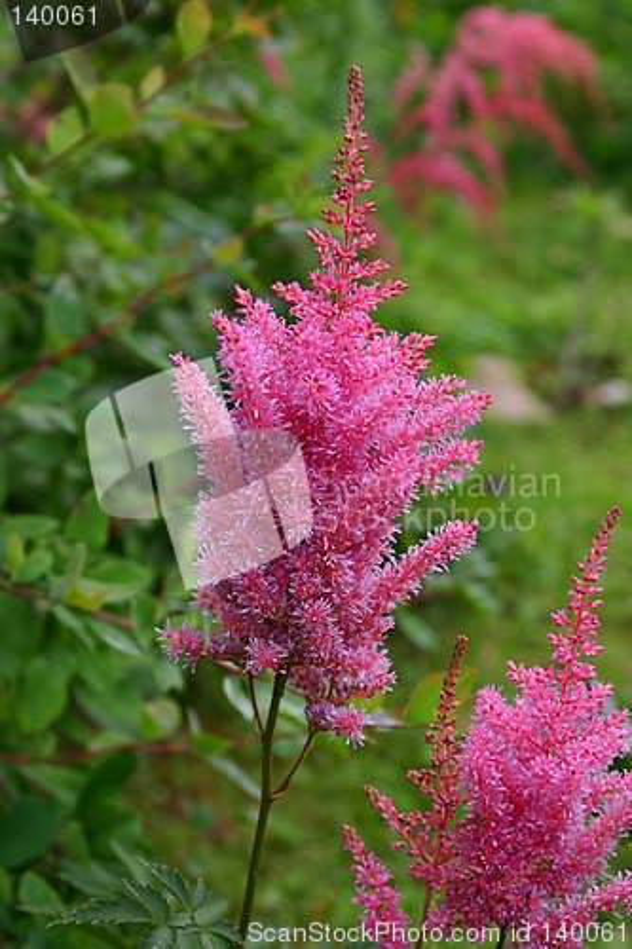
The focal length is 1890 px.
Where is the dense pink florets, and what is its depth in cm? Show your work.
Location: (340, 456)
Edge pixels: (323, 729), (352, 69)
Apparent span = √((352 - 323)² + (729 - 69)²) = 661 px
Actual span ≈ 20.8 cm
Distance from the camera = focal length · actual span / apparent span = 1890 · 20.8 / 661 = 59.5 cm
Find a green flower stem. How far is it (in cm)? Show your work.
Location: (262, 801)
Edge pixels: (243, 938), (279, 672)
Apparent span = √((279 - 243)² + (938 - 672)²) = 268 px
Actual span ≈ 9.0 cm
Distance from the camera = focal length · actual span / apparent span = 1890 · 9.0 / 268 = 63.5 cm
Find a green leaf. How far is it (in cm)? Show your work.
Location: (107, 911)
Edge pixels: (52, 923), (145, 908)
Apparent span = √((145 - 52)² + (923 - 908)²) = 94 px
Actual span ≈ 3.1 cm
Distance from the camera = focal length · actual span / apparent span = 1890 · 3.1 / 94 = 62.3 cm
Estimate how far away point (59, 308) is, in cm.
92.9
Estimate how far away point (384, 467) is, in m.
0.59
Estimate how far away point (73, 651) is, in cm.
85.5
